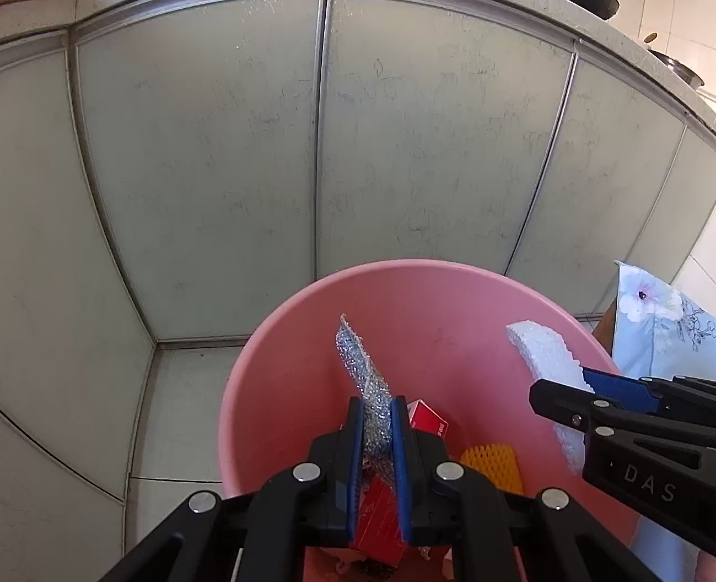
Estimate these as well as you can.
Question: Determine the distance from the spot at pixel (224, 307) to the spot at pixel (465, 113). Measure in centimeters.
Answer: Approx. 55.8 cm.

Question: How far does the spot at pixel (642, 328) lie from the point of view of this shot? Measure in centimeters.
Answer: Approx. 21.0 cm.

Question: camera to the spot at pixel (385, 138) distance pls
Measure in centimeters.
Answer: Approx. 47.1 cm.

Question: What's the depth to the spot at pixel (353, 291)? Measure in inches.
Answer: Approx. 8.5 in.

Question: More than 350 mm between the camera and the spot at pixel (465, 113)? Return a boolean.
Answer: True

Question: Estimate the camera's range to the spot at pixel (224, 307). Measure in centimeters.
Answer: Approx. 64.4 cm.

